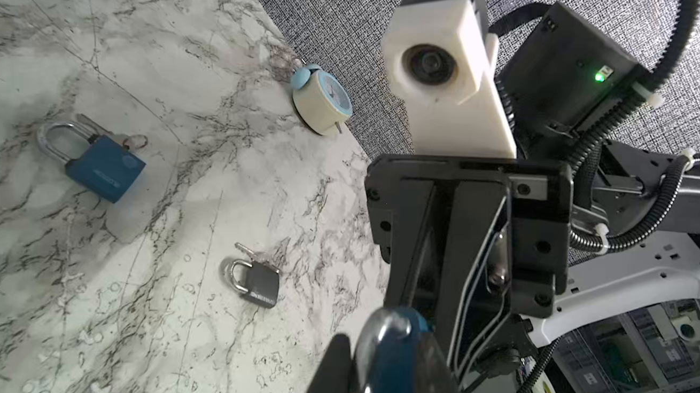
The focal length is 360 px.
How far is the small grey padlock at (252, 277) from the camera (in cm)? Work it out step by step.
Actual size ≈ 4.9 cm
Edges: (231, 262), (277, 295)
Size in pixels = √((277 - 231)² + (295 - 262)²) = 57 px
Distance = focal length · actual size / size in pixels = 360 · 4.9 / 57 = 30.9 cm
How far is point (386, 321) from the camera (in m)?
0.09
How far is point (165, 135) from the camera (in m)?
0.32
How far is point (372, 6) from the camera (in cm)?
64.1
